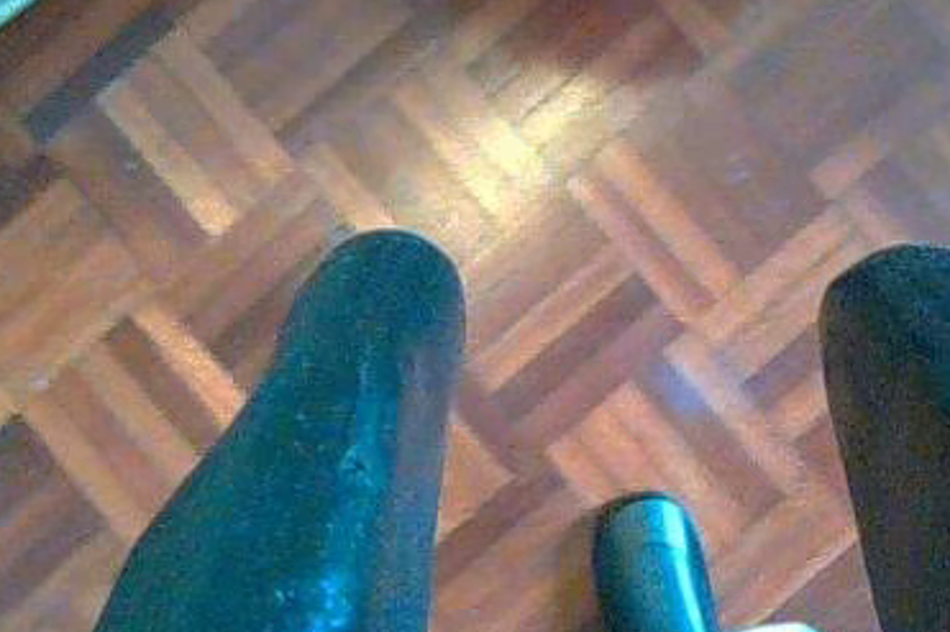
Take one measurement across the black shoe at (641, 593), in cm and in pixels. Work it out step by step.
Real size ≈ 6.7 cm
Endpoints: (600, 602), (708, 579)
Apparent size = sqrt((708 - 600)^2 + (602 - 579)^2) = 110 px
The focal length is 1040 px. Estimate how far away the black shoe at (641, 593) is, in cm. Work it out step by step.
Distance from the camera = focal length * real size / apparent size = 1040 * 6.7 / 110 = 63.3 cm
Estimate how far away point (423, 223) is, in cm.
67.3
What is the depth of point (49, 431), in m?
0.668
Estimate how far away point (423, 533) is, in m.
0.079
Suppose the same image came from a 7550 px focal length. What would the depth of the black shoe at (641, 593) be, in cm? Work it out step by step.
Distance from the camera = focal length * real size / apparent size = 7550 * 6.7 / 110 = 459.9 cm
